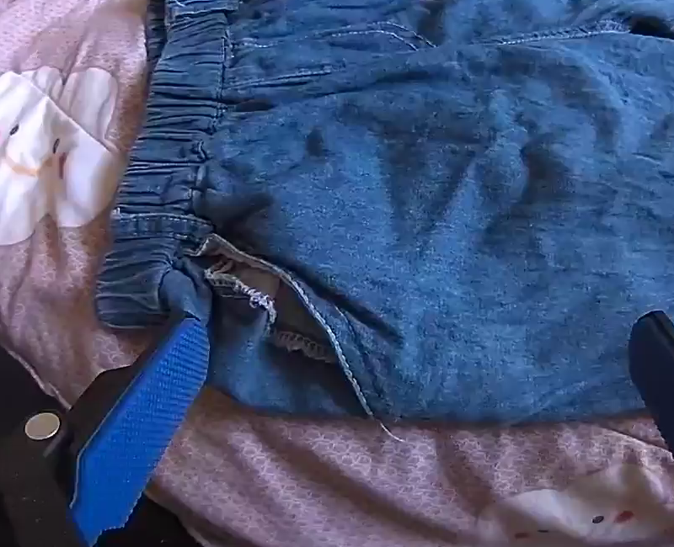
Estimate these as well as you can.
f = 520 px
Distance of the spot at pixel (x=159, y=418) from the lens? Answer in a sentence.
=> It's 94 millimeters away.
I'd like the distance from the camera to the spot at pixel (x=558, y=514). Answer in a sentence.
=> The camera is 180 millimeters from the spot at pixel (x=558, y=514).
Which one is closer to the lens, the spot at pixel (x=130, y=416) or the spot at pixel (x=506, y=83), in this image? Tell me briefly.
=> Looks like the spot at pixel (x=130, y=416).
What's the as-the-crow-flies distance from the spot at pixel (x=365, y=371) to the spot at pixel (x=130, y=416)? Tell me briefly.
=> 92 millimeters
